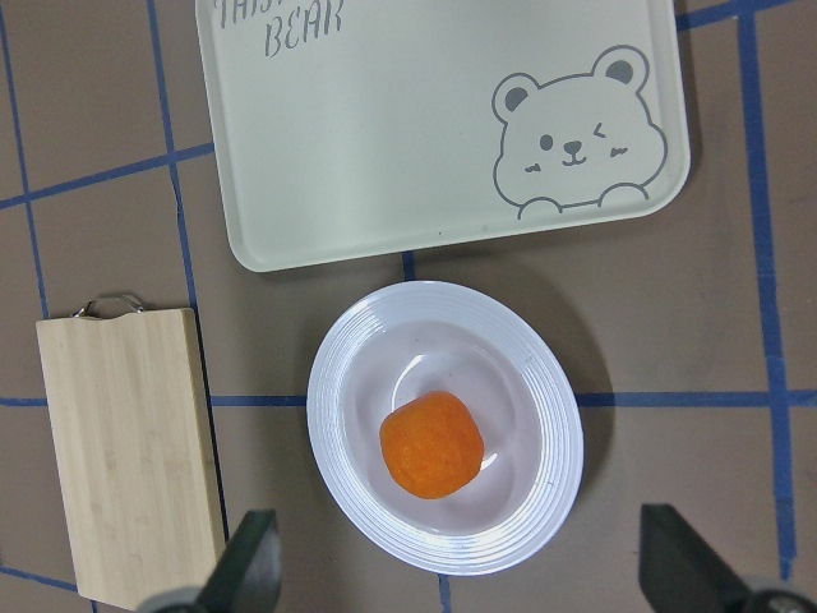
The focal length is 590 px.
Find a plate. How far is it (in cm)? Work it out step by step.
Pixel: (418, 337)
Endpoints: (376, 291), (512, 564)
Apparent size = sqrt((512 - 376)^2 + (564 - 291)^2) = 305 px
Actual size: about 22.2 cm
Depth = focal length * actual size / apparent size = 590 * 22.2 / 305 = 42.9 cm
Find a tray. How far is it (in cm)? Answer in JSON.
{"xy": [381, 127], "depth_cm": 46.9}
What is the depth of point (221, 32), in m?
0.53
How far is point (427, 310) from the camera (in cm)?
43.7
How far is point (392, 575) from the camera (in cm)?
51.4
